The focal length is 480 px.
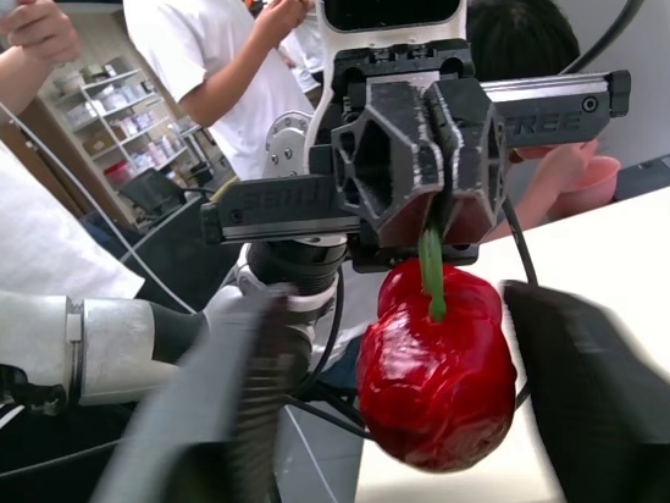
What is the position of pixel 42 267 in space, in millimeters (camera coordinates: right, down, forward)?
(-395, 22, 656)

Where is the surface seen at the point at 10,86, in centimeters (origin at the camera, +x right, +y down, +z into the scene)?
(-49.7, -25.3, 74.9)

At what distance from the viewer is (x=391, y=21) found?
0.466 feet

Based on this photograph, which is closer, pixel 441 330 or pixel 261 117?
pixel 441 330

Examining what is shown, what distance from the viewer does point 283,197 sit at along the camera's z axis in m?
0.13

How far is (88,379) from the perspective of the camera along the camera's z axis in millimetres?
283

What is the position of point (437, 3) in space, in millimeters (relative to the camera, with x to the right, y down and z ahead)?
(30, -73, 139)

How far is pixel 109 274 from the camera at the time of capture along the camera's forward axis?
733 millimetres

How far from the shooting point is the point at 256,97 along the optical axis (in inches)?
40.44

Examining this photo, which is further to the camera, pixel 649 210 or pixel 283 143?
pixel 649 210

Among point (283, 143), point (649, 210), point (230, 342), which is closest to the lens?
point (230, 342)

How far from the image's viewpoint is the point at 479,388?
76mm

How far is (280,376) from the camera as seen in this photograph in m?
0.08

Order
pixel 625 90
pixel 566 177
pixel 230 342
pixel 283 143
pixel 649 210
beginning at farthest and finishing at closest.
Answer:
pixel 566 177 → pixel 649 210 → pixel 283 143 → pixel 625 90 → pixel 230 342

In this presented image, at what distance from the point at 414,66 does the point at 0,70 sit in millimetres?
825

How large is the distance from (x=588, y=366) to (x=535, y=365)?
1.6 cm

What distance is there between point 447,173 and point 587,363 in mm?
35

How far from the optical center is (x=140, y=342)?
0.30m

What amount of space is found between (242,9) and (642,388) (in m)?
1.15

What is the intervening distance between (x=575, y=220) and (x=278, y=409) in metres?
0.57

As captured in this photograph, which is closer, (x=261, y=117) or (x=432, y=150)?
(x=432, y=150)

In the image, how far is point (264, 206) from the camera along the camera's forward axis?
0.13m

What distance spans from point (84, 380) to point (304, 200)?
0.22 metres
